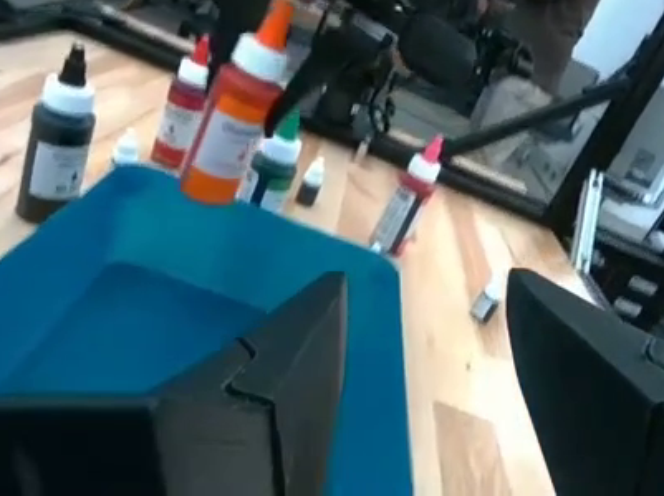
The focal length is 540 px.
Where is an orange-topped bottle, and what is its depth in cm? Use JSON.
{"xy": [244, 91], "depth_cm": 27.6}
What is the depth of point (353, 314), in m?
0.377
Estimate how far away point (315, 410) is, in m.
0.078
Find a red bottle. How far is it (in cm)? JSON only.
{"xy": [418, 181], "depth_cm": 49.1}
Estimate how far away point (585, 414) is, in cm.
7.3
